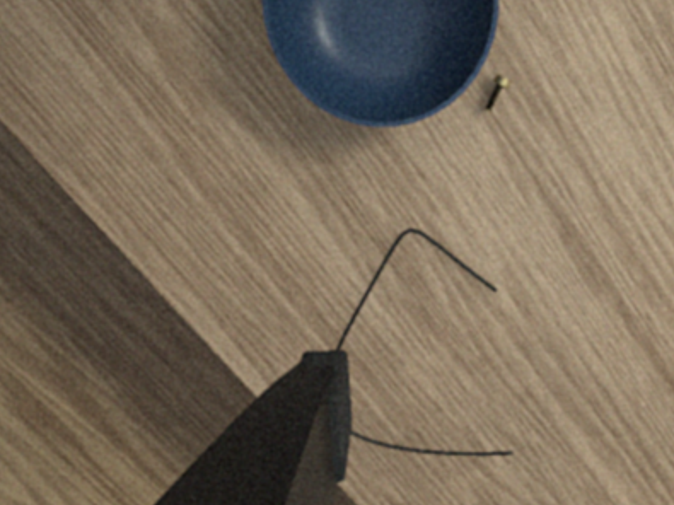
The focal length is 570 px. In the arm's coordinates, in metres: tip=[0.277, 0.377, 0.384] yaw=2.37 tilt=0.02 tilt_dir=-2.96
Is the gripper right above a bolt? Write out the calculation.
Bolt: pixel (497, 91)
Where the gripper would land: (430, 164)
Offset right in the picture ≈ 0.045 m
Offset up in the picture ≈ 0.047 m
Picture right, in the arm's axes = (cos(yaw), sin(yaw)) = (cos(2.37), sin(2.37)) = (-0.717, 0.697)
Picture up, in the arm's axes = (-sin(yaw), cos(yaw)) = (-0.697, -0.717)
Move = offset right × picture right + offset up × picture up = 0.045 × (-0.717, 0.697) + 0.047 × (-0.697, -0.717) = (-0.065, -0.002) m
Target = tip + move = (0.277, 0.377) + (-0.065, -0.002) = (0.212, 0.375) m
Distance to move = √((-0.065)² + (-0.002)²) = 0.065 m
Lined up (within 0.02 m)? 0.065 ≥ 0.02, so no
